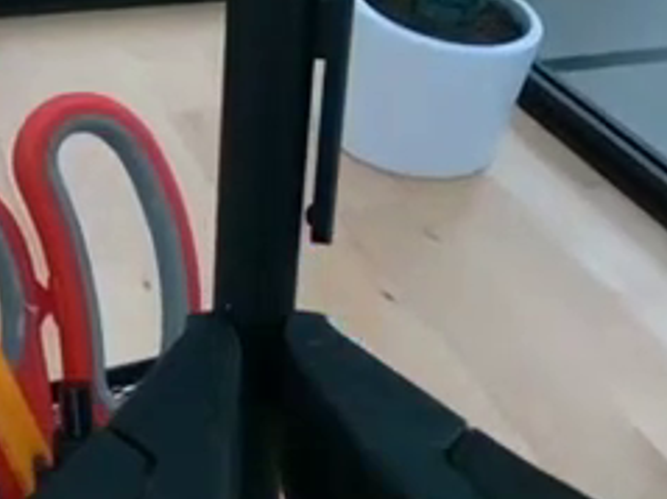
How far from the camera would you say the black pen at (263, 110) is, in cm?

roughly 9.7 cm

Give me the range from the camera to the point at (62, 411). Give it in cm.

roughly 17.3 cm

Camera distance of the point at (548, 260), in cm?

roughly 43.8 cm

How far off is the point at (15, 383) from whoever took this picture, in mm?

roughly 165 mm

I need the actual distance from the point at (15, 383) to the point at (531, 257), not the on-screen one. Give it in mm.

roughly 309 mm

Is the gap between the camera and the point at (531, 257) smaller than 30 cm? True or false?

false

